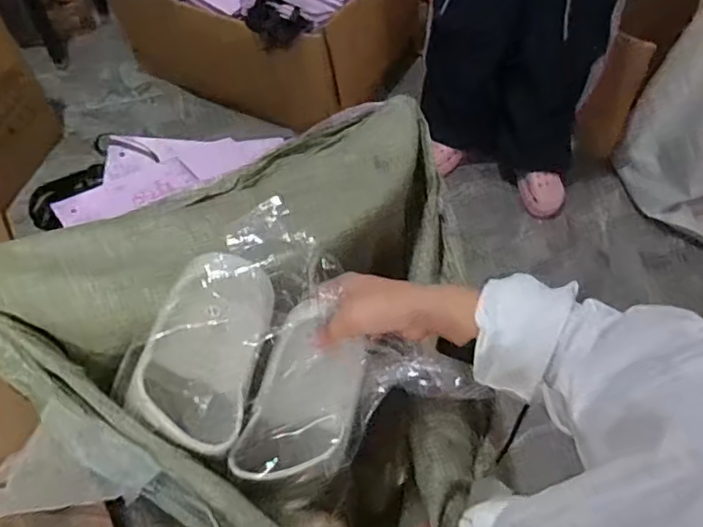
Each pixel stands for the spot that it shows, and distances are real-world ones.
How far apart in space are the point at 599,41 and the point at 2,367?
1148 millimetres

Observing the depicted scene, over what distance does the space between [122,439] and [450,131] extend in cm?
111.6

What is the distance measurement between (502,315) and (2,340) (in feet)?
1.49

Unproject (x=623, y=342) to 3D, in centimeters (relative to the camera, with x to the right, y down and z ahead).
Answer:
(16.5, 4.7, 32.1)

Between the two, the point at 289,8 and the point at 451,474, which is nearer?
the point at 451,474

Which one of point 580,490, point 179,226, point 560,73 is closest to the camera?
point 580,490

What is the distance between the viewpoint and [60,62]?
1674 mm

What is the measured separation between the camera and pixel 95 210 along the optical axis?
0.73 m

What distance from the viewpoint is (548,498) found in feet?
0.96

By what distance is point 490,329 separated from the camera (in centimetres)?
41.8

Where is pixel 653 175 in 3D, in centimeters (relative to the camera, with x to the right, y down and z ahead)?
(74.4, -21.8, 128.5)

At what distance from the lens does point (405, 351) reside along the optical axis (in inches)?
18.55

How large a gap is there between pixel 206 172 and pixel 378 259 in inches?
11.89

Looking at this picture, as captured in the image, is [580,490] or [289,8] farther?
[289,8]

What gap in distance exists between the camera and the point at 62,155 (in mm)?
1210

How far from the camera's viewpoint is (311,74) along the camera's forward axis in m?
1.36

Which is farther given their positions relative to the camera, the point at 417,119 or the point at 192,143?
the point at 192,143

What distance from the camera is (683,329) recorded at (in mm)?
303

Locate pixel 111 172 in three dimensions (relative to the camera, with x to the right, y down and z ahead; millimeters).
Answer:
(-341, -133, 805)

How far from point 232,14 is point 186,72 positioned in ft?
0.92

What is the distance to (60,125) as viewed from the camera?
5.028 feet

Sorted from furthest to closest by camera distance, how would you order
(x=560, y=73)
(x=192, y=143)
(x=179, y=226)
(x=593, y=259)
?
(x=593, y=259)
(x=560, y=73)
(x=192, y=143)
(x=179, y=226)

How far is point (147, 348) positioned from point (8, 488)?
0.507 ft
